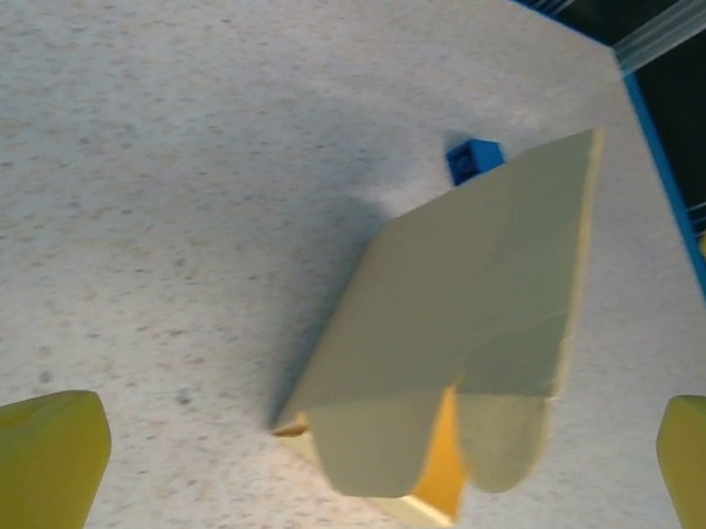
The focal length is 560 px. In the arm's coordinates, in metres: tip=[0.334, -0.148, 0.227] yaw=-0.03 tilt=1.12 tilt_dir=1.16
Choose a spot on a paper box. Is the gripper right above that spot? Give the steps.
Paper box: pixel (426, 388)
Spot straight below the gripper: (84, 484)
Offset right in the picture ≈ 0.089 m
Offset up in the picture ≈ 0.033 m
Picture right, in the arm's axes = (cos(yaw), sin(yaw)) = (cos(-0.03), sin(-0.03)) = (1.000, -0.030)
Picture up, in the arm's axes = (-sin(yaw), cos(yaw)) = (0.030, 1.000)
Move = offset right * picture right + offset up * picture up = 0.089 * (1.000, -0.030) + 0.033 * (0.030, 1.000) = (0.090, 0.030) m
Goal = tip + move = (0.334, -0.148) + (0.090, 0.030) = (0.424, -0.118) m
Length of the move = sqrt(0.090^2 + 0.030^2) = 0.095 m
Lined up (within 0.02 m)? 0.095 >= 0.02, so no
